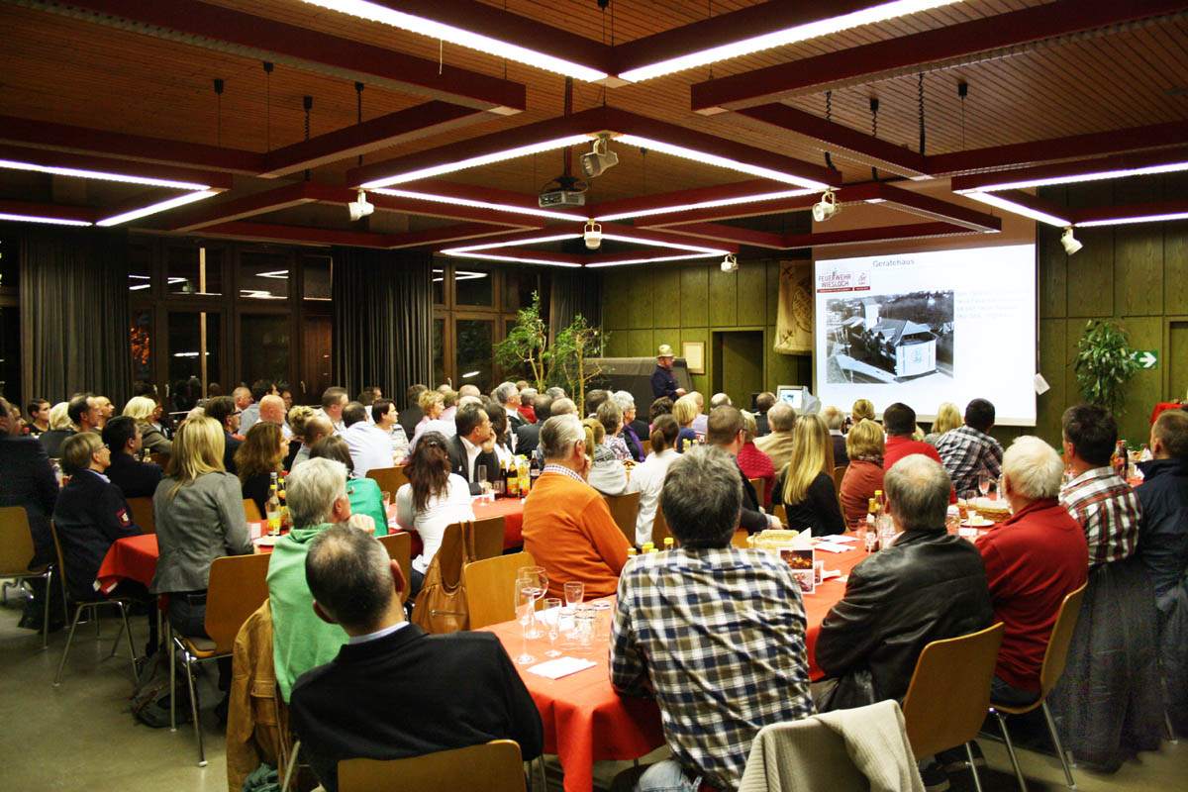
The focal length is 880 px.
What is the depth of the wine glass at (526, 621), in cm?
300.0
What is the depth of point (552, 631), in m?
3.119
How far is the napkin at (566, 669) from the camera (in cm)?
283.6
